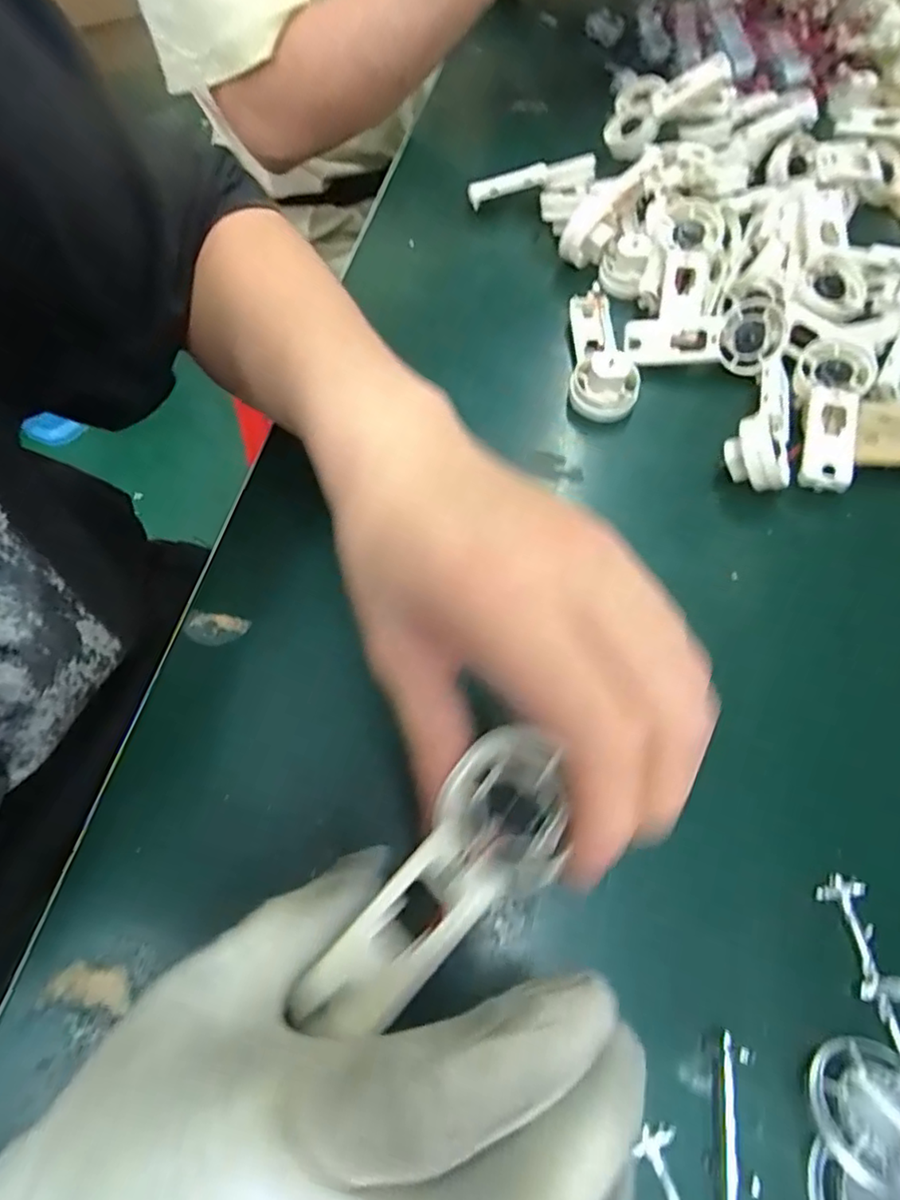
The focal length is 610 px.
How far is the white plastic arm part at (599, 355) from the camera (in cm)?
37.4
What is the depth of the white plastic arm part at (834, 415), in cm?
32.6
